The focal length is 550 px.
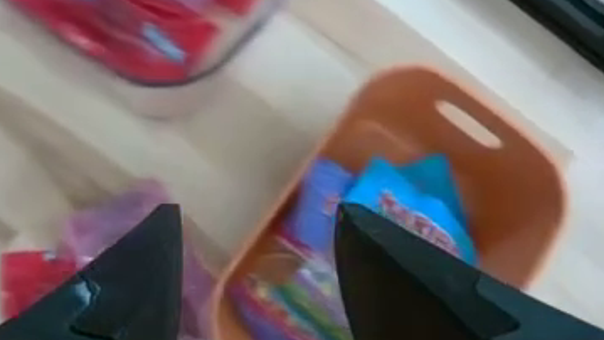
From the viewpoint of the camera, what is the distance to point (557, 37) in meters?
0.336

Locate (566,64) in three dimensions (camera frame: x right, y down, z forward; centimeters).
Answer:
(14.9, -6.1, 33.5)

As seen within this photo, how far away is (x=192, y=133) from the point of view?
0.282m

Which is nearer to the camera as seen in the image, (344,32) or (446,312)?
(446,312)

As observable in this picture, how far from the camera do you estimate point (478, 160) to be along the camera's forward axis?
28.2cm

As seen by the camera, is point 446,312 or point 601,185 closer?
point 446,312

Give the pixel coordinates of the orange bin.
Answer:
[451,236]

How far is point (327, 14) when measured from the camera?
307 mm

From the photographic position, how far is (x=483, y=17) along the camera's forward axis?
328 mm

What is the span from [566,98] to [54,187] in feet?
0.934

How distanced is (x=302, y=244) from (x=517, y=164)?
0.345 feet

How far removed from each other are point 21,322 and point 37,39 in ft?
0.829

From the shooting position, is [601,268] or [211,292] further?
[601,268]

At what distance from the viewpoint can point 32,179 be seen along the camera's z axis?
26.1 centimetres

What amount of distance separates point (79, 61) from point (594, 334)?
264 millimetres

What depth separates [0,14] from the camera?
267mm

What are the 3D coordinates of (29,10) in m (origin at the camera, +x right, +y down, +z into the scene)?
(-0.142, -0.083, 0.266)

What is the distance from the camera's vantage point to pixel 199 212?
0.910ft
